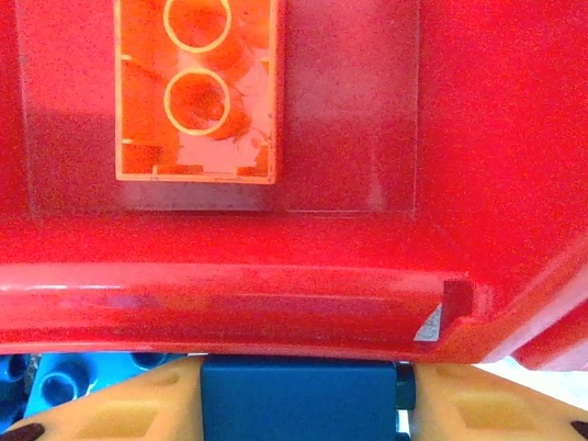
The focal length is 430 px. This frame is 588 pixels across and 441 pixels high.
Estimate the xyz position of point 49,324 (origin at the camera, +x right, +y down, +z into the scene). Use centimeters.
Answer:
(-4.3, 1.8, 7.7)

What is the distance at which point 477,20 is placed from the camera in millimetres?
69

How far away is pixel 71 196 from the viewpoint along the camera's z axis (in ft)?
0.357

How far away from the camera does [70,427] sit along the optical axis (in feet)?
0.212

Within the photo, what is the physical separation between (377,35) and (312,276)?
0.213 ft

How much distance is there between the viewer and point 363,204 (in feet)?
0.347

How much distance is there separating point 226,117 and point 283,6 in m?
0.030

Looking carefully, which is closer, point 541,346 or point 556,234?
point 556,234

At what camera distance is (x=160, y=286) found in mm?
67

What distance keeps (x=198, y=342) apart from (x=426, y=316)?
0.041m

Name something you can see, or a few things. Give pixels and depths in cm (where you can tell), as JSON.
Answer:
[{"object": "container wall", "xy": [278, 303], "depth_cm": 6.9}, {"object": "orange lego", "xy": [196, 67]}, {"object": "dark blue lego", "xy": [300, 419], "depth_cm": 8.1}]

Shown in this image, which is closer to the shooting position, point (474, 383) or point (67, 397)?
point (474, 383)

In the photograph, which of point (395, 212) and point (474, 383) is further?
point (395, 212)

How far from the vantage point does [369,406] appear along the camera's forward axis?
80mm

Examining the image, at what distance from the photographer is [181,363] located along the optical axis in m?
0.086

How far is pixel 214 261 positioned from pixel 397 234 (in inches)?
1.54

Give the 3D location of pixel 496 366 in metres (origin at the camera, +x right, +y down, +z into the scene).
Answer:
(0.054, 0.039, 0.112)

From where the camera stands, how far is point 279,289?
66mm
